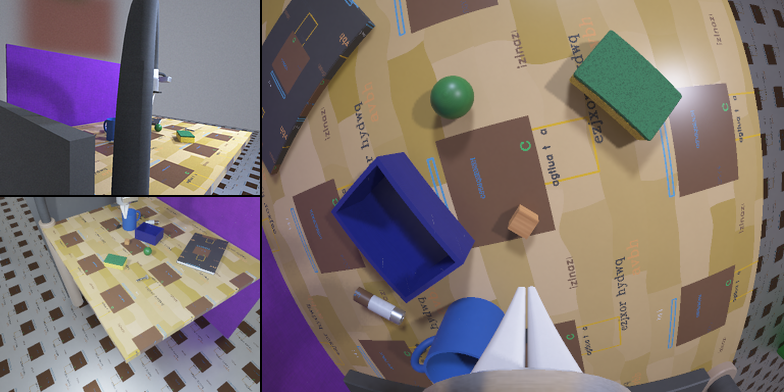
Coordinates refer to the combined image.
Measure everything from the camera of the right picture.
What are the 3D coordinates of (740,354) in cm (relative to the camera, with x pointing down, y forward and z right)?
(120.0, 125.9, 164.0)

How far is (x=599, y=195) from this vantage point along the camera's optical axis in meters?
0.26

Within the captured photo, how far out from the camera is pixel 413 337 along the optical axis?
1.002ft

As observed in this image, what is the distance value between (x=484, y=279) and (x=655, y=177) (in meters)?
0.21

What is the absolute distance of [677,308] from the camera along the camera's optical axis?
28.7 centimetres

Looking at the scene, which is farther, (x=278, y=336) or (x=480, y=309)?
(x=278, y=336)

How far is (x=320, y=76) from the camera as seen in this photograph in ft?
0.71

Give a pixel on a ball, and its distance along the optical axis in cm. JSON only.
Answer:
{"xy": [451, 97], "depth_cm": 20.0}

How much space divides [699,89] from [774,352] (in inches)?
110.11

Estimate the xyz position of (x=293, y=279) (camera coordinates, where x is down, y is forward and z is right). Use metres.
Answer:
(0.136, 0.297, -0.372)

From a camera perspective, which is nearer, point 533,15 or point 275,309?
point 533,15

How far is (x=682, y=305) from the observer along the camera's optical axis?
0.29 meters

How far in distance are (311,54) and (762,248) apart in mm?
1904

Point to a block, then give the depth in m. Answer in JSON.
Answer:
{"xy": [523, 221], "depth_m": 0.241}

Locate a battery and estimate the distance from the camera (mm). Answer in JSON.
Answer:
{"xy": [379, 305], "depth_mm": 275}

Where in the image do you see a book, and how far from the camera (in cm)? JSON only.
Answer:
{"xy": [303, 65], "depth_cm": 21.3}

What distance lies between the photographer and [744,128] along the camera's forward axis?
0.762 feet

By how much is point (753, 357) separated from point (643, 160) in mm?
2480

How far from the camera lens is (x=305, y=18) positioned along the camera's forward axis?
0.20 metres

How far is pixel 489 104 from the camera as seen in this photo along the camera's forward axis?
0.24 m

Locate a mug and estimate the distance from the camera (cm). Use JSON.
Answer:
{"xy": [459, 336], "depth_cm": 21.9}

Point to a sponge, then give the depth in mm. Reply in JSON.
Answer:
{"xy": [626, 87], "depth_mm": 203}

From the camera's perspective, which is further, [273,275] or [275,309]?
[273,275]
